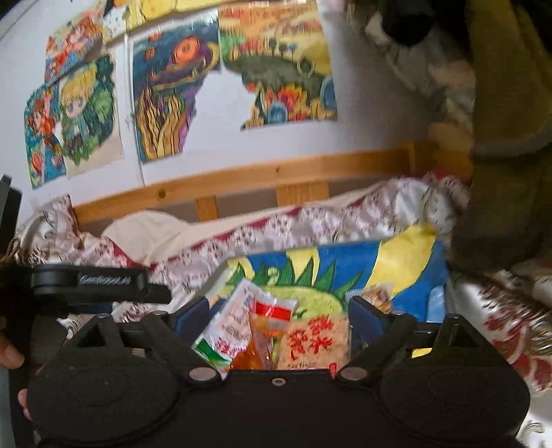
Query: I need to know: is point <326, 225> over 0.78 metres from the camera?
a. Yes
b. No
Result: b
